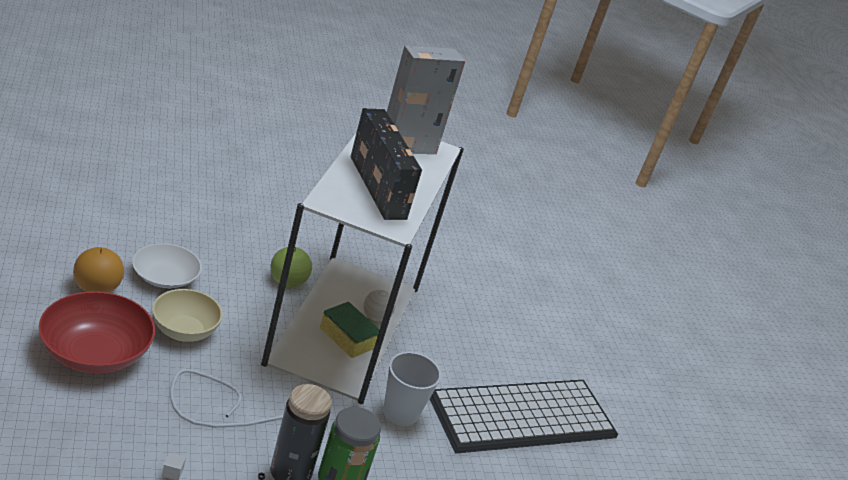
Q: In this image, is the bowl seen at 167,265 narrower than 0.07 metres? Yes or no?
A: no
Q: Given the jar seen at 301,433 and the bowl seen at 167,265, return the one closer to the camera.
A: the jar
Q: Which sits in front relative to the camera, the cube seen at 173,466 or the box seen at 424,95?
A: the cube
